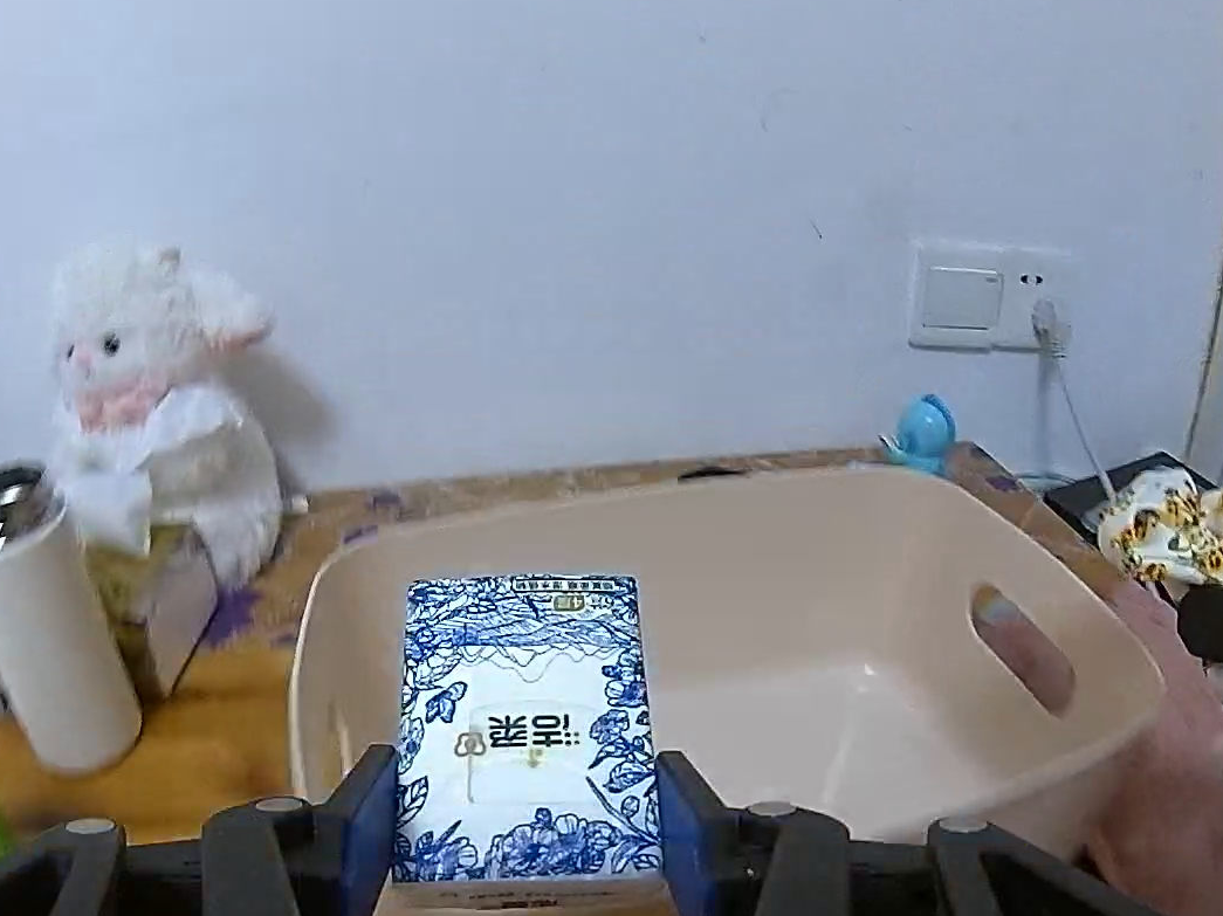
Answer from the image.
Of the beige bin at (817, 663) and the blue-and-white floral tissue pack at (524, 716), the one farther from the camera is the beige bin.
